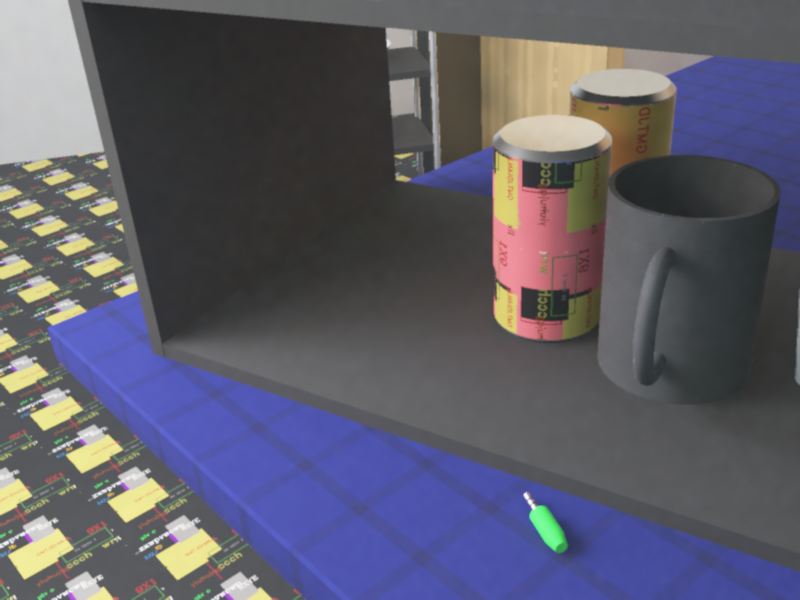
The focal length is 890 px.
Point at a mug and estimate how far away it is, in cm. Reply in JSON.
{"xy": [698, 275], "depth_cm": 43.6}
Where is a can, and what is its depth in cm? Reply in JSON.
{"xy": [549, 225], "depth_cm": 49.0}
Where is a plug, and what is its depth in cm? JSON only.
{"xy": [546, 525], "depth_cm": 40.8}
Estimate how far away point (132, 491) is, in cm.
144.5
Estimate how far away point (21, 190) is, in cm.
259.7
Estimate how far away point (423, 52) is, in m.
2.120
